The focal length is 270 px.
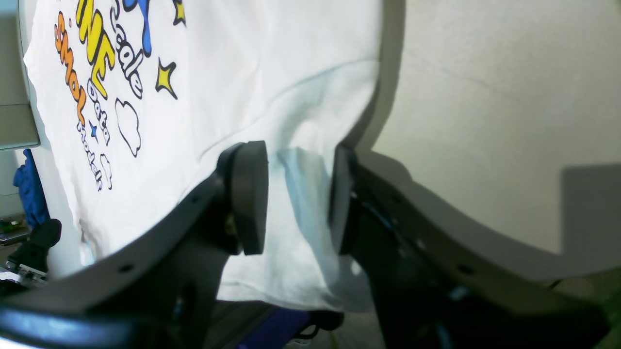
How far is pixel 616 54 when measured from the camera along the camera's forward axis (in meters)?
0.068

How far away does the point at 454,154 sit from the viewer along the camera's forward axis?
9.7cm

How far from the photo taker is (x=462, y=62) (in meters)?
0.090

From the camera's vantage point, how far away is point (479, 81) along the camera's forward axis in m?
0.088

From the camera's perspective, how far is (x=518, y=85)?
82 millimetres

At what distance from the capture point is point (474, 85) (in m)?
0.089

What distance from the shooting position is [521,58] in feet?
0.265

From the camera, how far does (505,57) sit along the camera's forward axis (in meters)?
0.083

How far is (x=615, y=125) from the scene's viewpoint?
0.071 m
